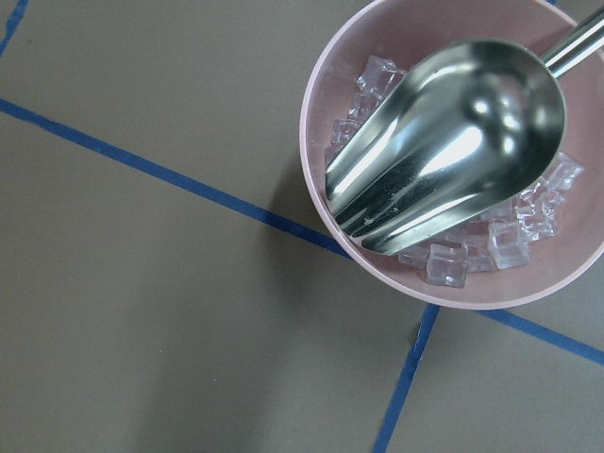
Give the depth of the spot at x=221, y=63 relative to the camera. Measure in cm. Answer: 35.5 centimeters.
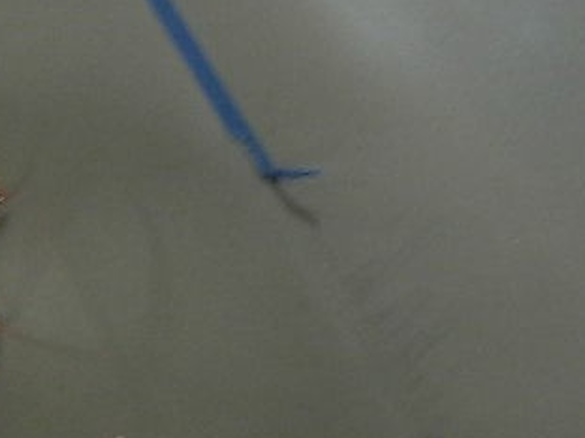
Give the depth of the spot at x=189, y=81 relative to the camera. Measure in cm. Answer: 41.1 centimeters.
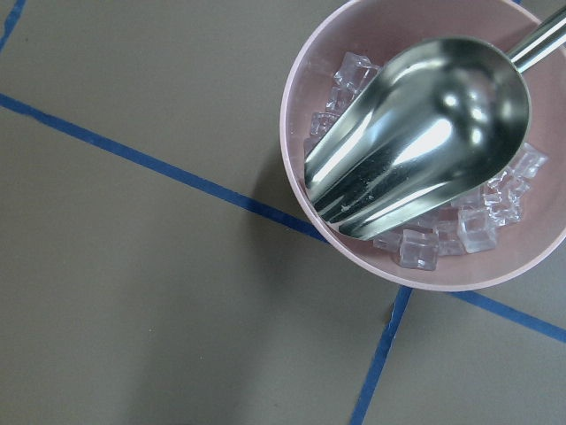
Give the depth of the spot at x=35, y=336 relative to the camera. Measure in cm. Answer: 32.5 centimeters.
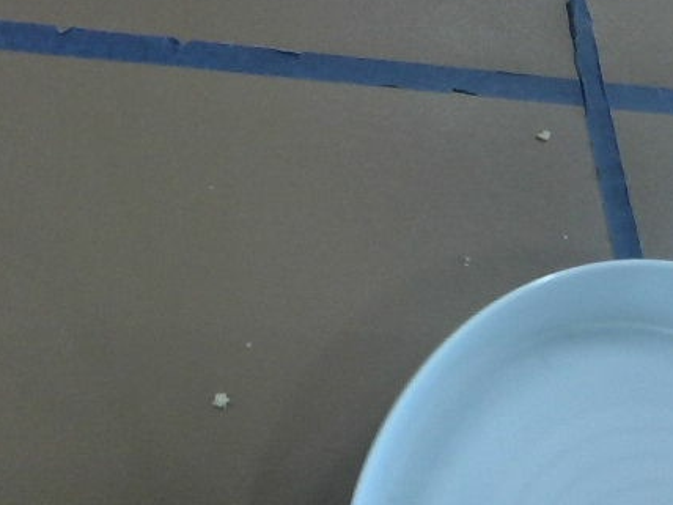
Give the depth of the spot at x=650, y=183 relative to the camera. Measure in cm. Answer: 23.9 centimeters.
